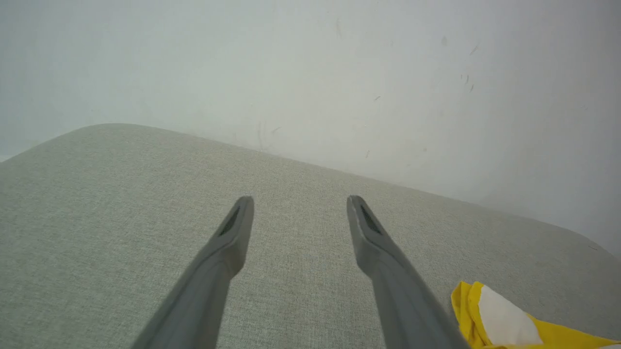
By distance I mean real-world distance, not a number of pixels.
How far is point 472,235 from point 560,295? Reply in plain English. Roughly 11.4 cm.
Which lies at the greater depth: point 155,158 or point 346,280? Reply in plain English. Point 155,158 is more distant.
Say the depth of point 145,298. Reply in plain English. It's about 17.4 cm away.
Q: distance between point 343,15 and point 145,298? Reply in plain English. It comes to 50.3 cm.
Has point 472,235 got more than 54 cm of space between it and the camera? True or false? False
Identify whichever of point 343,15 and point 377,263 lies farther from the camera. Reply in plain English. Probably point 343,15.
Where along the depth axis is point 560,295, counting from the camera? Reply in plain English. 27.0 cm.
